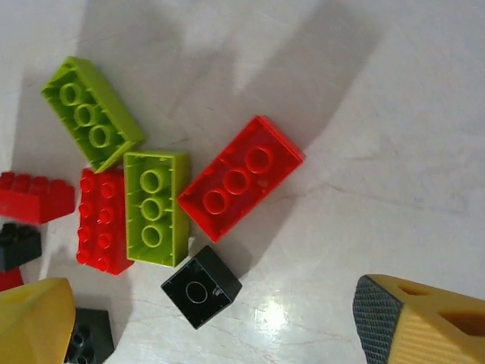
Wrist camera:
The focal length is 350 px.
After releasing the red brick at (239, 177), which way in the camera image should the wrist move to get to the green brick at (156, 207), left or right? Left
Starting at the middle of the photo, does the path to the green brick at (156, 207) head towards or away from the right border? Away from
